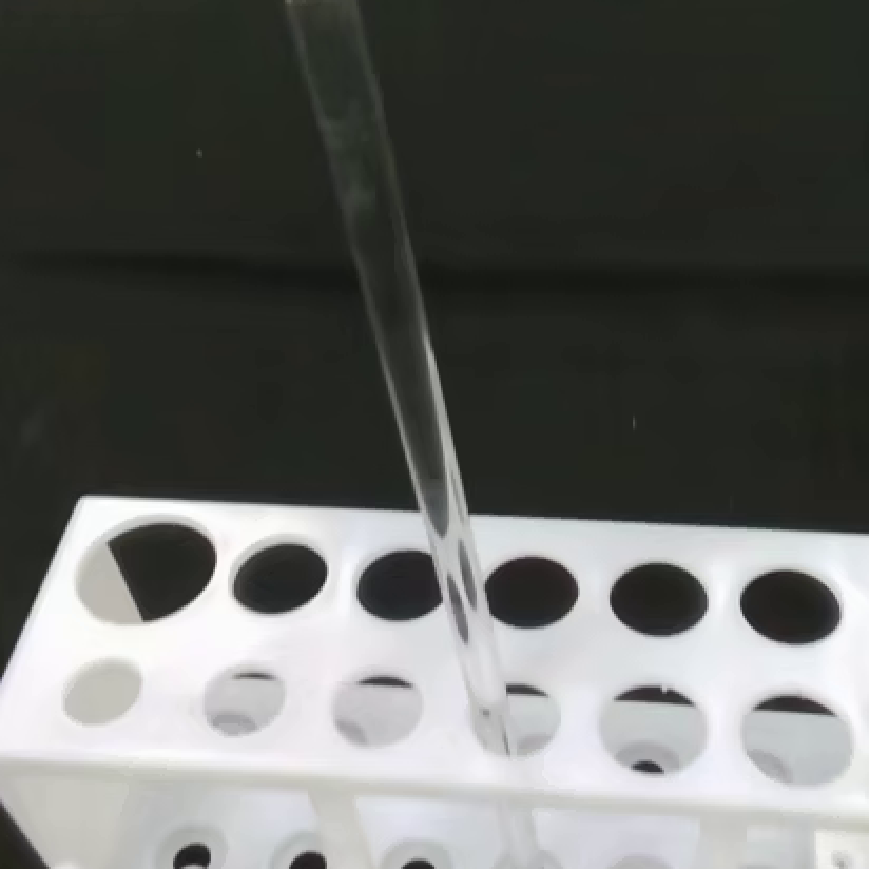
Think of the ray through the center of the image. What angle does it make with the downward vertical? ~43 degrees
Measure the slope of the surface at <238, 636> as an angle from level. ~1 degree
